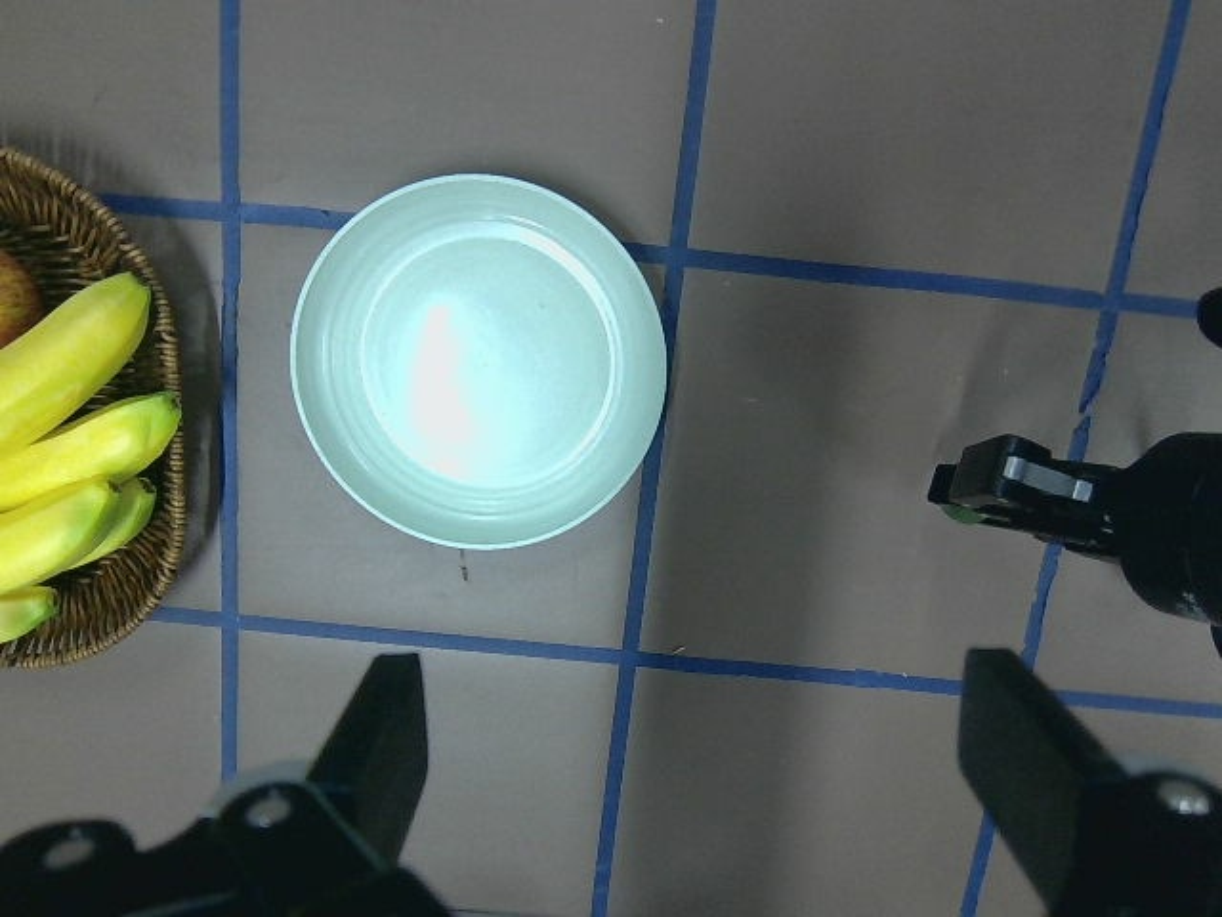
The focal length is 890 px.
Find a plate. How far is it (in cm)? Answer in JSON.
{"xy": [478, 352], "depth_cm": 47.9}
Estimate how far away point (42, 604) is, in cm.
46.1
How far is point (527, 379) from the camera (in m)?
0.482
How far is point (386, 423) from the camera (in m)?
0.486
